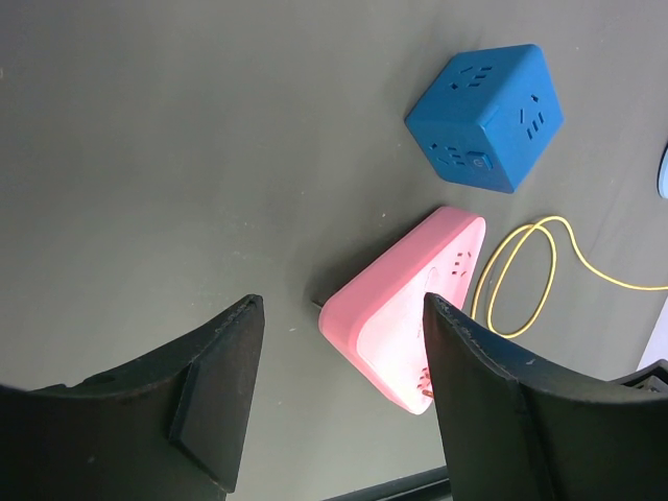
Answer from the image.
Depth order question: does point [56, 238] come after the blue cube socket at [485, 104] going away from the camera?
nope
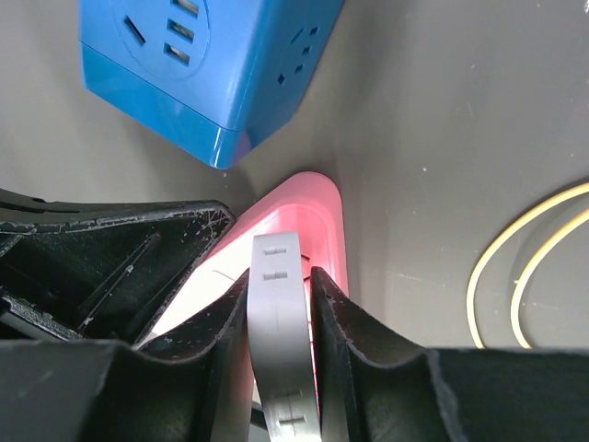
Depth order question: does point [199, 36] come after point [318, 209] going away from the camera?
nope
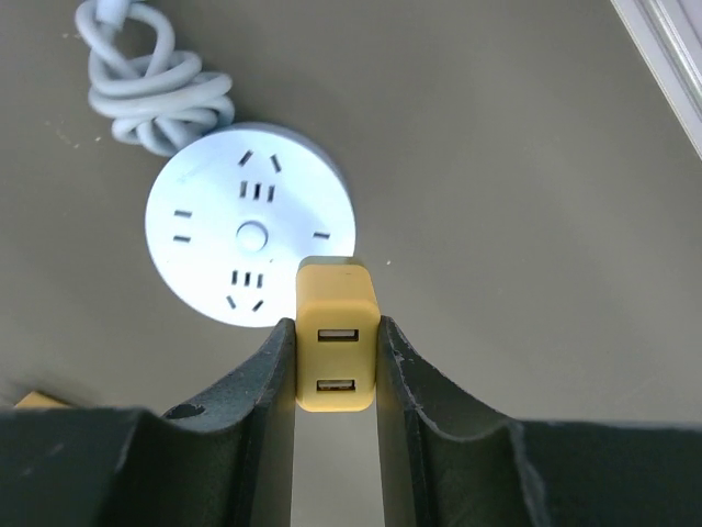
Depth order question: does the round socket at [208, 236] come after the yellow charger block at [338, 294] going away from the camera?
yep
